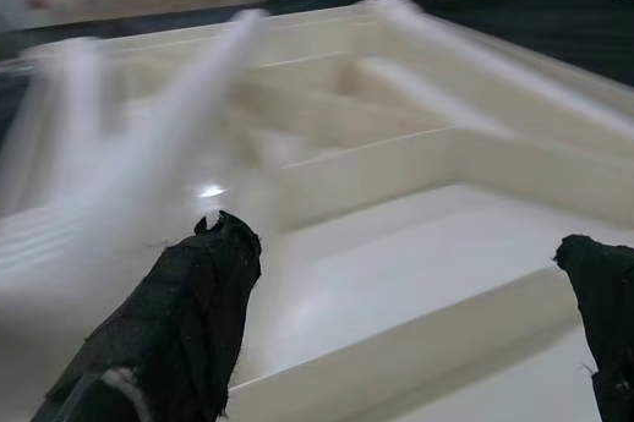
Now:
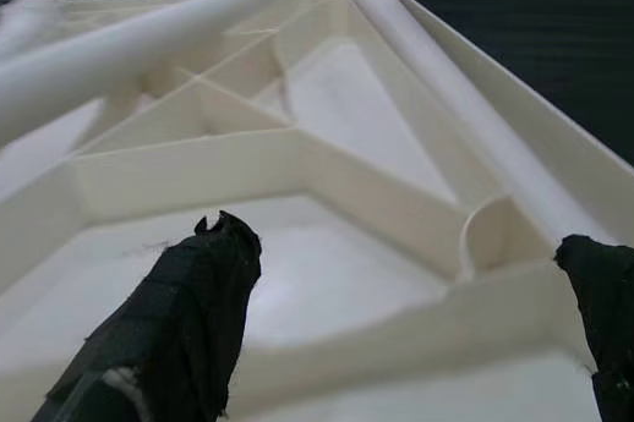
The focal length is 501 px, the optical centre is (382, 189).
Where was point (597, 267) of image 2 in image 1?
on the gripper
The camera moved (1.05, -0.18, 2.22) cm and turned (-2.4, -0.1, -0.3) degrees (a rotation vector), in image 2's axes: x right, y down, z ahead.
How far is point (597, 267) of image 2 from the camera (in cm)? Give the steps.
Match in image 1: it moves with the camera, so can't triangulate
Estimated depth ~ 9.0 cm
